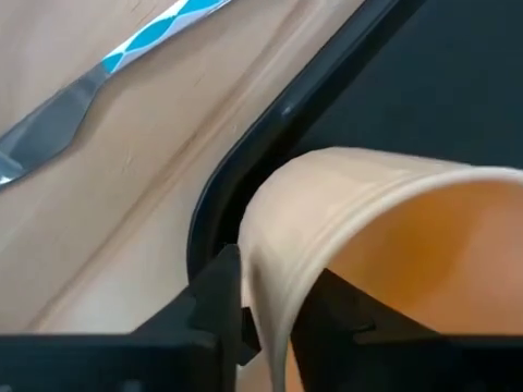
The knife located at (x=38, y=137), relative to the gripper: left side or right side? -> Left.
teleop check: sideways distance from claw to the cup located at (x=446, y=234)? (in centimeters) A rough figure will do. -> Best guess: 7 centimeters right.
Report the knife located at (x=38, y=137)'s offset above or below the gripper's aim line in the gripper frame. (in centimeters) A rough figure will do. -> Move the gripper 3 centimeters up.
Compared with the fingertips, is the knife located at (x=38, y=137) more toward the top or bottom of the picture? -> The knife located at (x=38, y=137) is nearer the top of the picture than the fingertips.
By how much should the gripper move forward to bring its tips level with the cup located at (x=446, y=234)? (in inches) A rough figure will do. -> That'd be 1 inch.
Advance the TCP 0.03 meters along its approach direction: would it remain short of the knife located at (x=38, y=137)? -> Yes.
